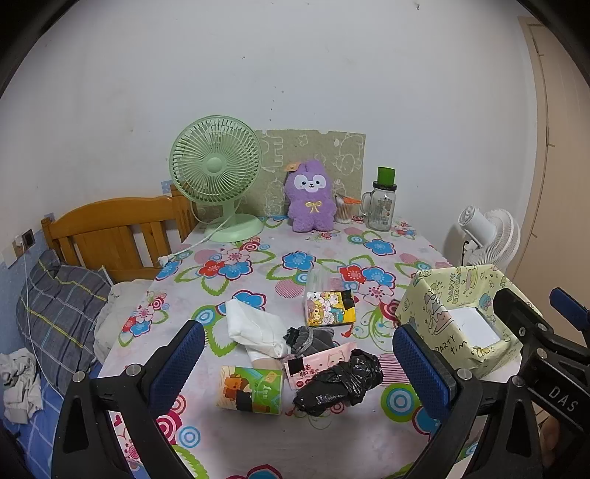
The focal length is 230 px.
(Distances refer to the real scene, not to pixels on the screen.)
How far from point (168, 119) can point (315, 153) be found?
50.1 centimetres

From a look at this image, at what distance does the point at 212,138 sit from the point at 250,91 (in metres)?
0.276

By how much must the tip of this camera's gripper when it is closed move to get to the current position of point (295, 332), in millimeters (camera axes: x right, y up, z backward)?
(-2, -61, -148)

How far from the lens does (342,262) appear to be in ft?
1.620

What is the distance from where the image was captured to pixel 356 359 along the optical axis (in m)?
0.242

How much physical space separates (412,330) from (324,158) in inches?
26.48

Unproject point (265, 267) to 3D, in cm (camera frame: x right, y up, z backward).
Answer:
(-6.7, -2.2, -47.7)

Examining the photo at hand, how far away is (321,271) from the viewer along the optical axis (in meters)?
0.452

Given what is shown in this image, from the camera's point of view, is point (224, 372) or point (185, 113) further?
point (185, 113)

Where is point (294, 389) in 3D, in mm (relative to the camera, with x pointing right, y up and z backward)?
(-4, -158, -240)

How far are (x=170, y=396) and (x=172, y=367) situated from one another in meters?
0.012

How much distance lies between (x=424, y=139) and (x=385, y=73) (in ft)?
0.892

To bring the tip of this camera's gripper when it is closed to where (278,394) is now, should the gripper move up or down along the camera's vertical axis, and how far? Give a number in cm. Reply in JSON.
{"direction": "down", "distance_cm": 11.2}

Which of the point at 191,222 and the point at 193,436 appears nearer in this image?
the point at 193,436

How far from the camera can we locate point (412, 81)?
1.727 ft

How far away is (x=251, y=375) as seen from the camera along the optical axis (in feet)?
0.739

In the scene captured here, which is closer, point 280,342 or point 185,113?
point 280,342

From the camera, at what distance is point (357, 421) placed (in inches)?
7.91

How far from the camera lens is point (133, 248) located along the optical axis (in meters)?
0.731

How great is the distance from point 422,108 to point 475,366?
80.0 centimetres

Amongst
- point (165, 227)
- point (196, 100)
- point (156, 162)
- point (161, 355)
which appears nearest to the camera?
point (161, 355)

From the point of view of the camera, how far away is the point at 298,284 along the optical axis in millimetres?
429

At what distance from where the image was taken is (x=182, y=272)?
45.2 cm

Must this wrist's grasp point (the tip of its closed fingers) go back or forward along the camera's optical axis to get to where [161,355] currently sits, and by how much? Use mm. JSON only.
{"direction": "back", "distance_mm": 58}

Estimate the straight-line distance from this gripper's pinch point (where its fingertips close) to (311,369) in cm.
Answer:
14.8

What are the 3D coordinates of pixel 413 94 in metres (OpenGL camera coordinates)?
(0.398, 0.558, -0.552)

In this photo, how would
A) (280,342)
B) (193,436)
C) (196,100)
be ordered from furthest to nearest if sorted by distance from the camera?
(196,100) → (280,342) → (193,436)
